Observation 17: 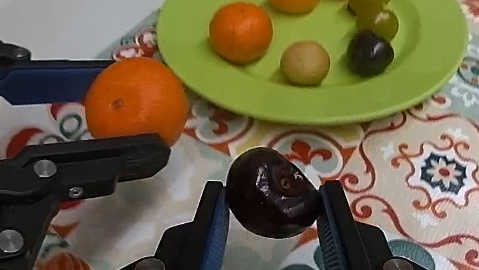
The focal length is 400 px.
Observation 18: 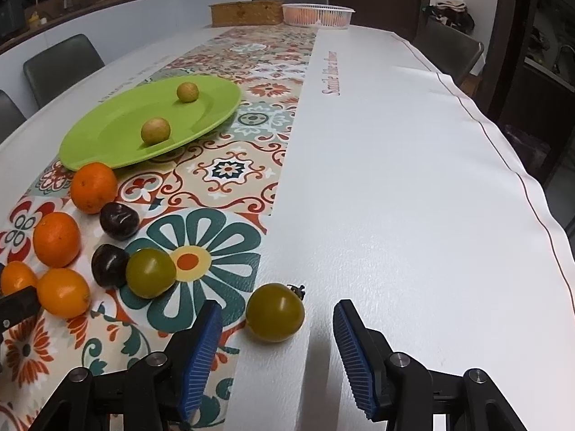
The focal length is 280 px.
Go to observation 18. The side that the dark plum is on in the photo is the left.
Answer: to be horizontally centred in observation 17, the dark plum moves left.
